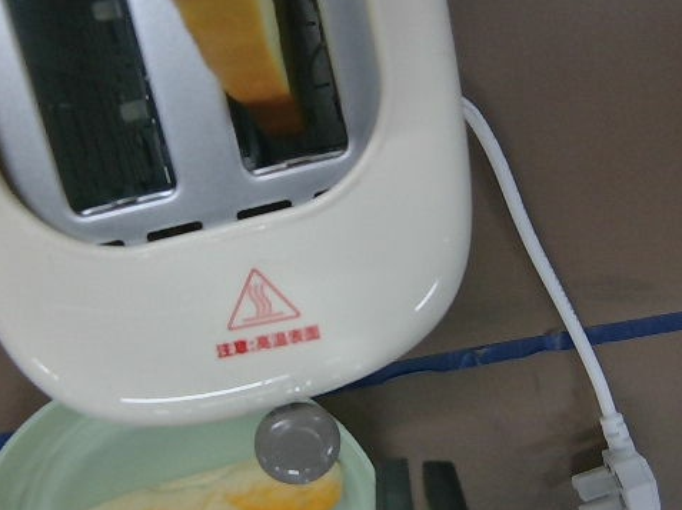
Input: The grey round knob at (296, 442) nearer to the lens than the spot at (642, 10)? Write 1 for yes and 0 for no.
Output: 1
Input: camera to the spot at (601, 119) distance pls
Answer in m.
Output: Approx. 0.313 meters
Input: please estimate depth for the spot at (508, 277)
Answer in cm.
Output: Approx. 32.4 centimeters
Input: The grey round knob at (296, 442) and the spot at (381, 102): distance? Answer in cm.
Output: Approx. 9.9 centimeters
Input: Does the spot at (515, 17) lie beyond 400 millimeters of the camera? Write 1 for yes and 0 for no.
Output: 0
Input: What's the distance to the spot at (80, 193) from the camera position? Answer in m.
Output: Approx. 0.165 meters
